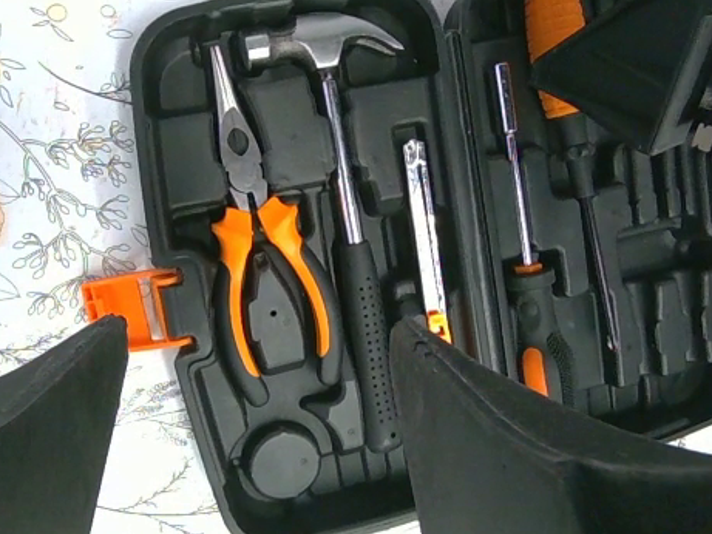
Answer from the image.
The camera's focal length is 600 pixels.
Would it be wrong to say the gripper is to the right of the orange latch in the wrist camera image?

no

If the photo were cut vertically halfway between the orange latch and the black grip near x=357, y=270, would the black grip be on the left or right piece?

right

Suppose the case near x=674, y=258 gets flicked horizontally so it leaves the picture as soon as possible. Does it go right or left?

right

